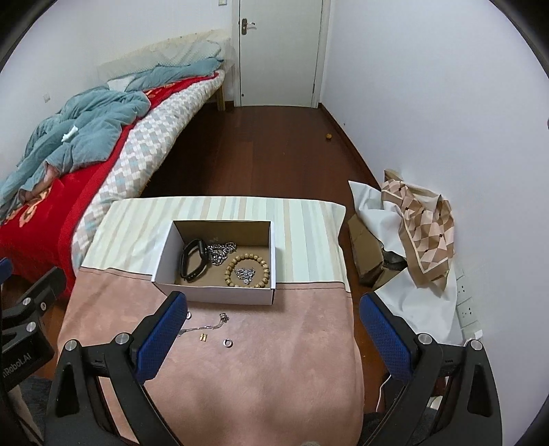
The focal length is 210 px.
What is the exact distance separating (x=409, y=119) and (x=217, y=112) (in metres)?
1.88

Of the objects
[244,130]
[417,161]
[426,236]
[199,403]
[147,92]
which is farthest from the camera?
[244,130]

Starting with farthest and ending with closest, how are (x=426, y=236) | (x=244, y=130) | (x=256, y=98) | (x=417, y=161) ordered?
(x=256, y=98) → (x=244, y=130) → (x=417, y=161) → (x=426, y=236)

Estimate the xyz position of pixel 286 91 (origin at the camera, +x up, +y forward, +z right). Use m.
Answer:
(1.457, 2.021, 0.129)

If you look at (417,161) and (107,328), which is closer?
(107,328)

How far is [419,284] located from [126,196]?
99.4cm

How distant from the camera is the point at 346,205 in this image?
114.5 centimetres

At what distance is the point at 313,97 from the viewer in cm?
208.1

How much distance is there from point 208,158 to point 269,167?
446mm

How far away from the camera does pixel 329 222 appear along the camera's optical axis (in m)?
0.45

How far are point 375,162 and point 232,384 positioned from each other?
1.31 m

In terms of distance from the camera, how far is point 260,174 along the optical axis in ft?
4.23

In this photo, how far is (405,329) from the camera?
68 mm

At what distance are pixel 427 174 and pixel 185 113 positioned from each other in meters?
1.19

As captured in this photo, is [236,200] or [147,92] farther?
[147,92]

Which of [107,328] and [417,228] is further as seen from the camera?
[417,228]

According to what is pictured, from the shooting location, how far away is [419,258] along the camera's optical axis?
610mm

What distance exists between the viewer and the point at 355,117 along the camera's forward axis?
4.465ft

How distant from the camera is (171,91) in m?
1.04

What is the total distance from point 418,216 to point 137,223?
0.91 m

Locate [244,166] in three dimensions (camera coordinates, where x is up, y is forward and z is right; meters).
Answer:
(0.371, 1.338, -0.196)

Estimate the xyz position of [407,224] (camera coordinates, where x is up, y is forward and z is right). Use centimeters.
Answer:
(0.1, 74.9, 54.5)

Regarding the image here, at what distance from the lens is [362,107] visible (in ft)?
4.03
